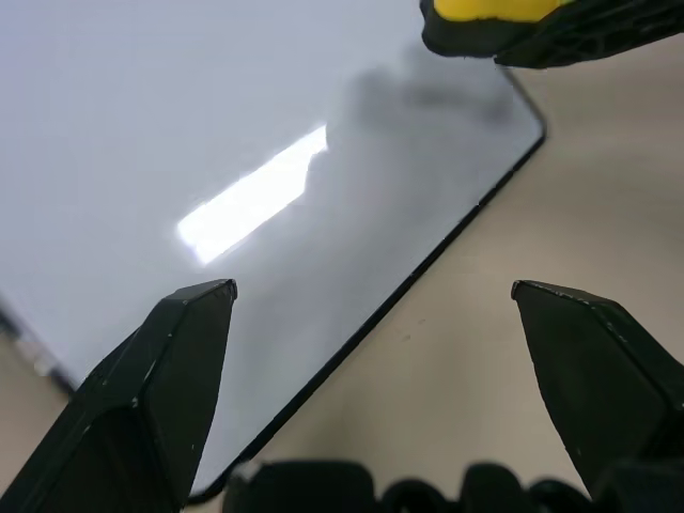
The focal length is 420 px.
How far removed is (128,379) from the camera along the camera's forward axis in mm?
61

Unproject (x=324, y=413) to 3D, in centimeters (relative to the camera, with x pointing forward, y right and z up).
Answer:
(16.9, -0.7, -6.1)

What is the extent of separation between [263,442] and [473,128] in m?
0.20

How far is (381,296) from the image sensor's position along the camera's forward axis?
193 millimetres

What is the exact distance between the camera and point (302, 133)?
19.6 centimetres

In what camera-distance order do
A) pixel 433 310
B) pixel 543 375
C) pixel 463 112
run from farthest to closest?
pixel 463 112 > pixel 433 310 > pixel 543 375

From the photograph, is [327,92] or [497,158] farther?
[497,158]

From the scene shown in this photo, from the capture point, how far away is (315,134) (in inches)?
7.82

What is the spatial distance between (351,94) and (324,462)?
0.19 metres

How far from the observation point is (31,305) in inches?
5.44

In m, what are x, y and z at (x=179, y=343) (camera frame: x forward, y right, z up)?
(0.069, -0.026, -0.014)

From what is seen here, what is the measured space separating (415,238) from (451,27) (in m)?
0.09

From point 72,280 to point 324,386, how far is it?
0.10m

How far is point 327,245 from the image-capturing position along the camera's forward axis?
0.618ft

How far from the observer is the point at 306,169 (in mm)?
192

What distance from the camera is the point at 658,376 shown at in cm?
6.1

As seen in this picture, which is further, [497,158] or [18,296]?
[497,158]

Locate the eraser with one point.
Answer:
(481, 10)
